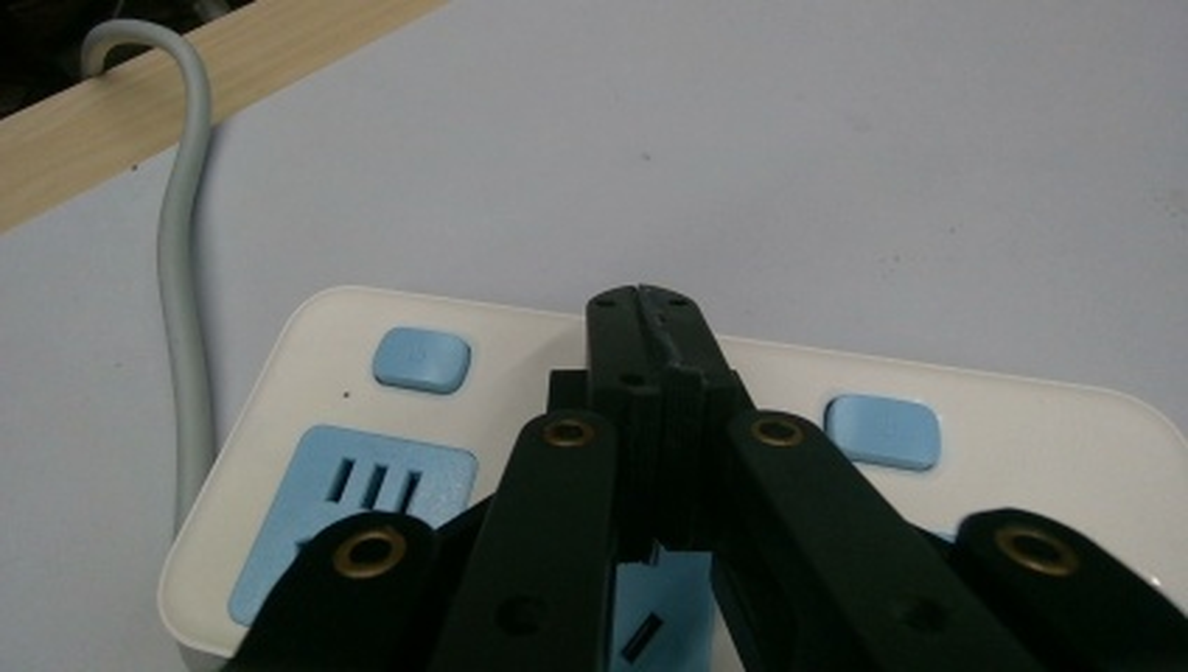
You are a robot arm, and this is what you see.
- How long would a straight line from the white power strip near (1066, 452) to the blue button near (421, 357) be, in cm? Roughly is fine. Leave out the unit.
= 11
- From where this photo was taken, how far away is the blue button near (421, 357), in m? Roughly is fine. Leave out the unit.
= 0.12
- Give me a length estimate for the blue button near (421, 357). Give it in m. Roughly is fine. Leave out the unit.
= 0.02
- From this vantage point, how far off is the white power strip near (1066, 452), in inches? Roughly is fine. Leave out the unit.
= 4
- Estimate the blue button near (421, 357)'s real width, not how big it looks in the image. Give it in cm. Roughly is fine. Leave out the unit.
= 1
